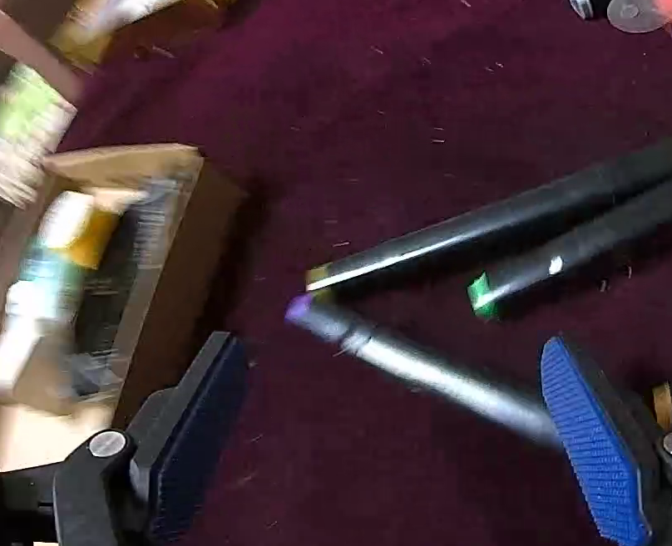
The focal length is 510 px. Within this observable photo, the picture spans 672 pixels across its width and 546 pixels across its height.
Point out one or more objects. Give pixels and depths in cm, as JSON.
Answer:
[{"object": "yellow-capped marker", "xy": [501, 231], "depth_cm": 15.6}, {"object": "purple-capped marker", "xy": [417, 363], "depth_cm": 15.6}, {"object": "green-capped marker", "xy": [651, 206], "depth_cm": 12.8}]

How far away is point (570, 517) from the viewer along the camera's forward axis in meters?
0.123

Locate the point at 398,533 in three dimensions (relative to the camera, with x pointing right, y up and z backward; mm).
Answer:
(18, -84, -149)

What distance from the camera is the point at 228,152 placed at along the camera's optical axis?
0.893 ft

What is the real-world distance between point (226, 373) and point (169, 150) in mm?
153

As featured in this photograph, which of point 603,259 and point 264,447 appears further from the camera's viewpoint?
point 264,447

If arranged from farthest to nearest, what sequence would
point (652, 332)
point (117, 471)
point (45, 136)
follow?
point (45, 136)
point (652, 332)
point (117, 471)

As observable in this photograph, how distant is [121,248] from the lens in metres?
0.233

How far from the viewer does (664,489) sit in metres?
0.064

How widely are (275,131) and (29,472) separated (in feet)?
0.697

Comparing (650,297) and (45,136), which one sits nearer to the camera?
(650,297)

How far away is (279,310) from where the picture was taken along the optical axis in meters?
0.210

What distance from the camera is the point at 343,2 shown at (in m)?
0.272

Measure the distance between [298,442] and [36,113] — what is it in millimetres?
2164

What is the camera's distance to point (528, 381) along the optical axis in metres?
0.143

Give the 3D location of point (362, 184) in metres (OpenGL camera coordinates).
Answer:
(0.011, 0.036, -0.210)

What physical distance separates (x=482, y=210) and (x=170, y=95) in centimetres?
27.1

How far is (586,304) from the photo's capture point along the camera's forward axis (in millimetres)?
142
